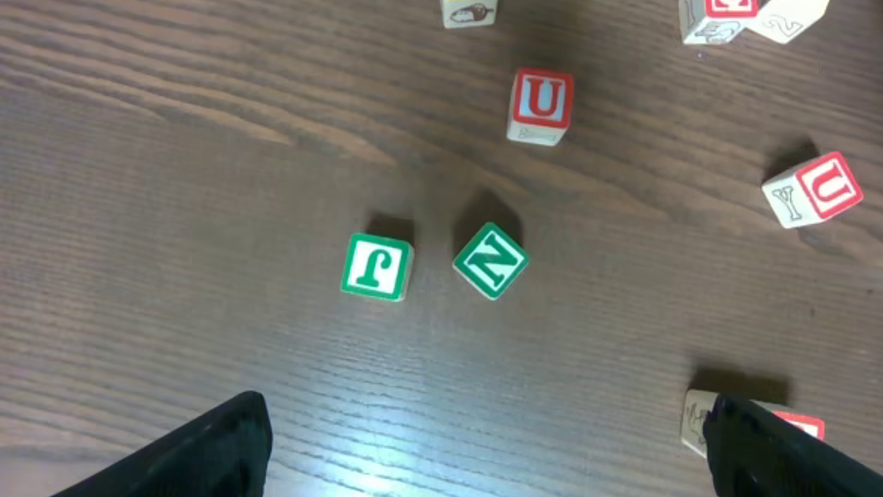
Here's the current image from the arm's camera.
Which way the block at (x=813, y=192) moves to reach the cube at (x=542, y=90), left or right in the image: left.
The vertical direction in the picture that takes the cube at (x=542, y=90) to the block at (x=813, y=192) is down.
